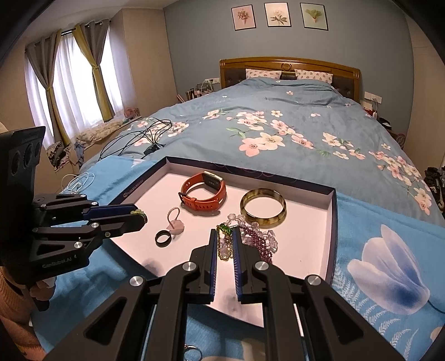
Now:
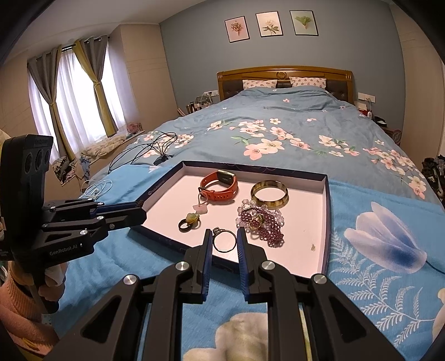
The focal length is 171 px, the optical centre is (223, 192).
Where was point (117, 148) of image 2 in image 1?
[113, 134]
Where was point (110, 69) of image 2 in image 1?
[110, 54]
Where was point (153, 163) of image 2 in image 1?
[143, 152]
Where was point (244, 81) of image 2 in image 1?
[247, 70]
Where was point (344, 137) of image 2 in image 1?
[349, 138]
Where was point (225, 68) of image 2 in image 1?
[228, 56]
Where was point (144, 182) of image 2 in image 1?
[123, 179]
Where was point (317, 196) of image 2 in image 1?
[320, 213]
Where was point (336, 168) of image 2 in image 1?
[340, 174]
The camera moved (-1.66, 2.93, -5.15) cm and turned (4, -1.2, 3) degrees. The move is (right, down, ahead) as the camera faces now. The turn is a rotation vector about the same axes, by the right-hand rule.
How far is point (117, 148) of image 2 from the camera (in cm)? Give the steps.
In image 1: (113, 134)
Lens distortion: too large to triangulate
Estimated depth ≈ 193.0 cm
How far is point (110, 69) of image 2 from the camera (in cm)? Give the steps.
In image 1: (110, 54)
Lens distortion: too large to triangulate
Estimated depth ≈ 174.1 cm
